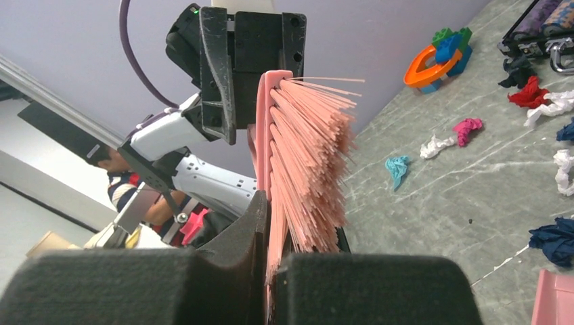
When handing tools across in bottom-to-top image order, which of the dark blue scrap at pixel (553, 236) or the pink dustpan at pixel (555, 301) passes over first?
The pink dustpan
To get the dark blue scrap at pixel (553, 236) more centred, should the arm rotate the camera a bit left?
No
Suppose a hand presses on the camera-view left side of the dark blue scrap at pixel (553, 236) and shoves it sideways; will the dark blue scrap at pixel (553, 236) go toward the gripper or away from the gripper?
Away from the gripper
